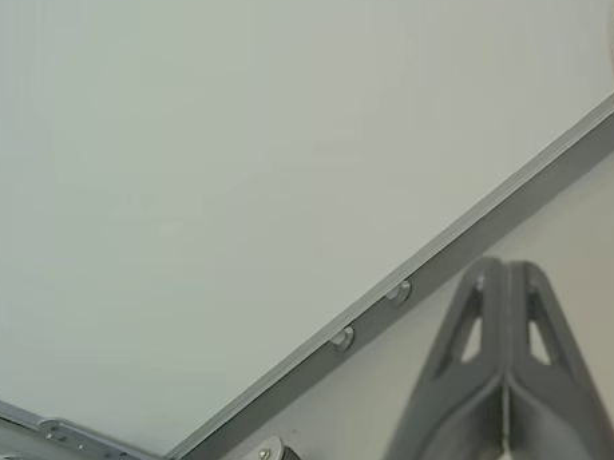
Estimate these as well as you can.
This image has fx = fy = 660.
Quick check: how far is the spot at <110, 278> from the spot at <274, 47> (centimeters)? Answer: 32.5 centimeters
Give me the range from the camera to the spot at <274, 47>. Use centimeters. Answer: 63.4 centimeters
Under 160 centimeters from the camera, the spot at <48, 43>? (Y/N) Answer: Y
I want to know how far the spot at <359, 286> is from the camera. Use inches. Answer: 31.8 inches
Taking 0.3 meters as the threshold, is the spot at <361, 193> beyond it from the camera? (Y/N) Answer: Y
